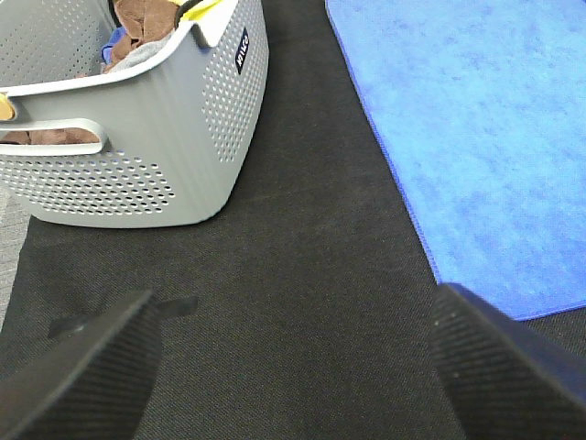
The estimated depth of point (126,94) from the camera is thirty-three centimetres.
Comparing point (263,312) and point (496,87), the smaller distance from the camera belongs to point (263,312).
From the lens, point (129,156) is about thirty-seven centimetres away.
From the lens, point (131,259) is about forty-four centimetres away.
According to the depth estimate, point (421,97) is fifty-three centimetres from the camera.
